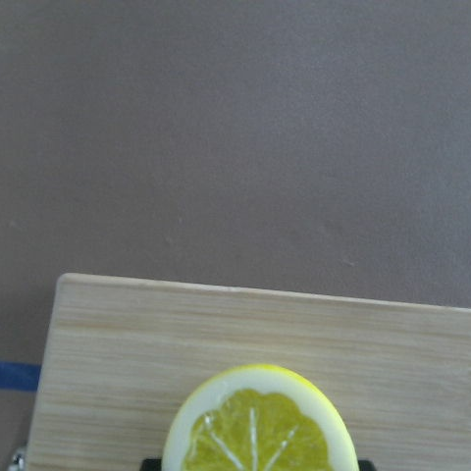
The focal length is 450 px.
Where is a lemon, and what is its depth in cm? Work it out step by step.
Pixel: (257, 417)
Edge pixels: (176, 417), (340, 417)
Size in the image = 340 - 176 = 164 px
Real size ≈ 4.5 cm
Distance = focal length * real size / size in the image = 450 * 4.5 / 164 = 12.3 cm
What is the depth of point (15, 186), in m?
0.196
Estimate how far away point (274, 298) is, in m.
0.169
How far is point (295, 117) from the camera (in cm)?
20.5
